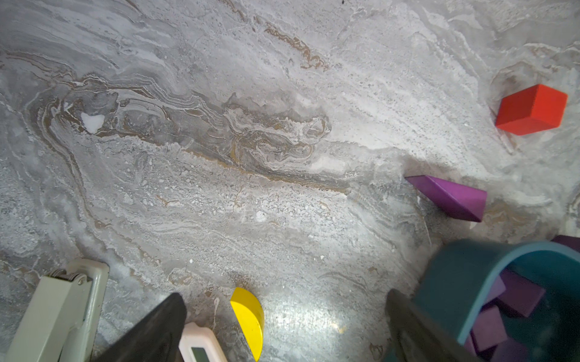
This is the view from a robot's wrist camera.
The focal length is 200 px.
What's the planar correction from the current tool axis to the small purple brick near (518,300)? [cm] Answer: Aligning the claw with the small purple brick near (518,300) in the gripper frame takes 20.3 centimeters to the right and 7.6 centimeters down.
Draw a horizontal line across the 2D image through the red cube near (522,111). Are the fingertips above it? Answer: No.
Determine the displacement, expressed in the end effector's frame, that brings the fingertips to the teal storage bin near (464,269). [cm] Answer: In the end effector's own frame, reaching the teal storage bin near (464,269) takes a move of 13.8 centimeters to the right, 3.7 centimeters down and 4.9 centimeters forward.
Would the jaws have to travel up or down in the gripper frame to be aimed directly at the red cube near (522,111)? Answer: To aim directly at the red cube near (522,111), the end effector must shift, in its own frame, up.
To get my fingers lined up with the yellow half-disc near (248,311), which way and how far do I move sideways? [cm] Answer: In the left-right direction, the yellow half-disc near (248,311) is displaced from the claw by 3.0 centimeters to the left.
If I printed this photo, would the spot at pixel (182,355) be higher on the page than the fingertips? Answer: No.
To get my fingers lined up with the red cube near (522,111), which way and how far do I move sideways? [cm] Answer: In the left-right direction, the red cube near (522,111) is displaced from the claw by 21.6 centimeters to the right.
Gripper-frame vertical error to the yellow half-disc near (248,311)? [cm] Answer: For the arm to point straight at the yellow half-disc near (248,311), its up/down shift in gripper coordinates is 7.5 centimeters down.
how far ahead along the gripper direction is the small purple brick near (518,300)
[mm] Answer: Counting only the direction the gripper points, the small purple brick near (518,300) is ahead of the jaw tips by 52 millimeters.
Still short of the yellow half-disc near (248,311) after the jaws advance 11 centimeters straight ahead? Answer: No.
